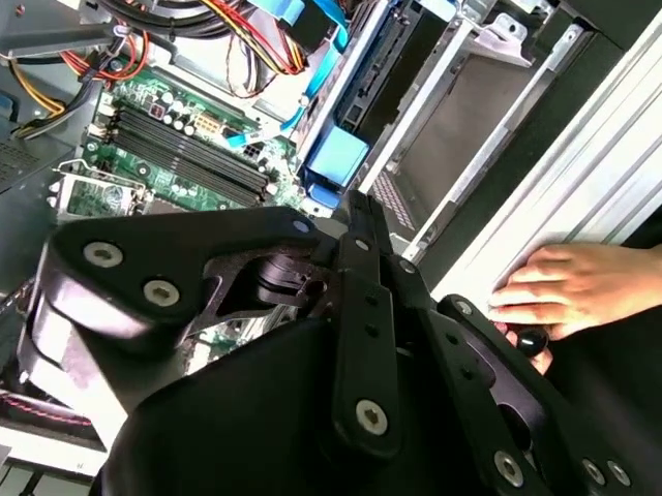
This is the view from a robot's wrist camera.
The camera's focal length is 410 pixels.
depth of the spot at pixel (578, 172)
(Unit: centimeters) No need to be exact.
Roughly 40 centimeters

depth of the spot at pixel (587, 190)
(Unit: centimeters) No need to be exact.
Roughly 41 centimeters

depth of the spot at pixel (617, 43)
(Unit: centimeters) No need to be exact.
Roughly 18 centimeters

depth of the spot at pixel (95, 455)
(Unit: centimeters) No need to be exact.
Roughly 30 centimeters

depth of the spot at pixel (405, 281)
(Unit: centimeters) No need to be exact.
Roughly 12 centimeters

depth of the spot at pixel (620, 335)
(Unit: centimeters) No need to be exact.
Roughly 50 centimeters

